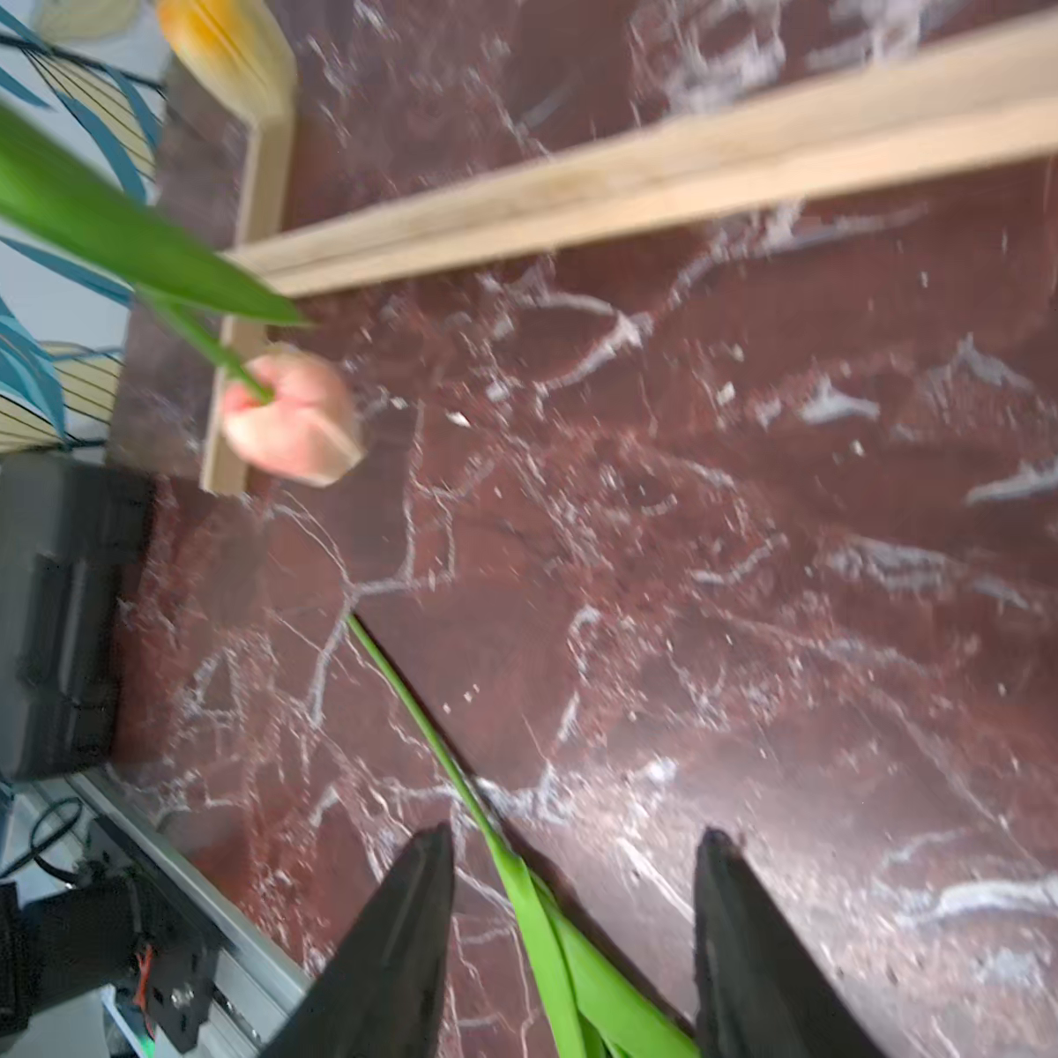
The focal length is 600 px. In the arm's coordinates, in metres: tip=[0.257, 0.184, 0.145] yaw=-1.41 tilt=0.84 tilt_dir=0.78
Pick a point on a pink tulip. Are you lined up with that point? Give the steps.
Pink tulip: at (299, 435)
Spot straight below the gripper: (780, 744)
Gap right in the image ≈ -0.097 m
Gap up in the image ≈ 0.086 m
Image right, in the arm's axes = (cos(yaw), sin(yaw)) = (cos(-1.41), sin(-1.41)) = (0.160, -0.987)
Image up, in the arm's axes = (-sin(yaw), cos(yaw)) = (0.987, 0.160)
Move = gap right × image right + gap up × image up = -0.097 × (0.160, -0.987) + 0.086 × (0.987, 0.160) = (0.069, 0.109) m
New position = tip + move = (0.257, 0.184) + (0.069, 0.109) = (0.326, 0.293) m
Length of the move = √(0.069² + 0.109²) = 0.129 m
Lined up (within 0.02 m)? 0.129 ≥ 0.02, so no
